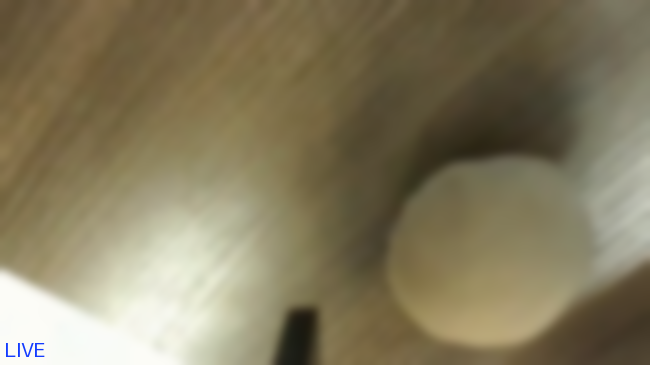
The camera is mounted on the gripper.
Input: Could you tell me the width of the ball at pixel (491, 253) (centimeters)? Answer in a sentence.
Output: The ball at pixel (491, 253) is roughly 5.1 centimetres across.
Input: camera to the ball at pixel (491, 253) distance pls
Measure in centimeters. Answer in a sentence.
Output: From the viewpoint of this photo, the ball at pixel (491, 253) is 15.0 centimetres away.
